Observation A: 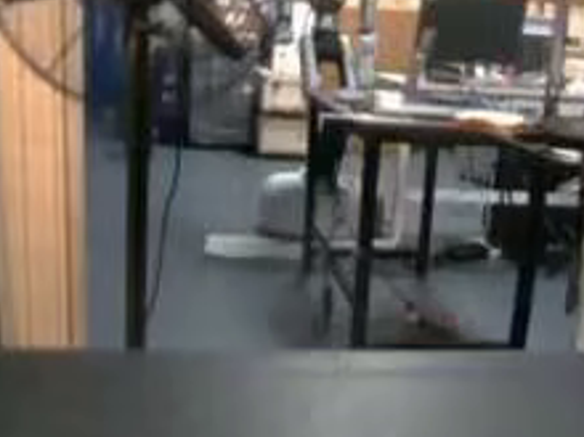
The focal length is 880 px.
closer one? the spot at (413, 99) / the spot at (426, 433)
the spot at (426, 433)
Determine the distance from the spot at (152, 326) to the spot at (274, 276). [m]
0.72 meters
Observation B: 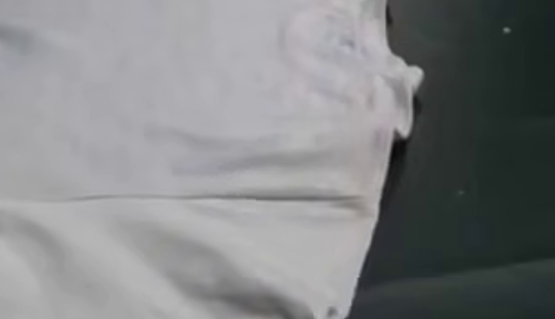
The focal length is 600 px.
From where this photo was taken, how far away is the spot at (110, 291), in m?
0.25 meters
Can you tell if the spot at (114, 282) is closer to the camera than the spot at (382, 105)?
yes
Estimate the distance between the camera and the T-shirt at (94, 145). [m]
0.33 meters
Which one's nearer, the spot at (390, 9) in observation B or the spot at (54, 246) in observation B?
the spot at (54, 246) in observation B
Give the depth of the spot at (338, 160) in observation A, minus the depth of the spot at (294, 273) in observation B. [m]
3.75 meters
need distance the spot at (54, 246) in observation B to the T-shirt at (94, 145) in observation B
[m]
0.08 meters
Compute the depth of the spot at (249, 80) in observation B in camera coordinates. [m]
0.39 meters
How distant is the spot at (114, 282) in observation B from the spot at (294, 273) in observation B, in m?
0.08 meters
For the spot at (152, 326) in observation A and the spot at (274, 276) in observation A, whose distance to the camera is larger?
the spot at (274, 276) in observation A
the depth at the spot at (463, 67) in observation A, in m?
4.02 meters
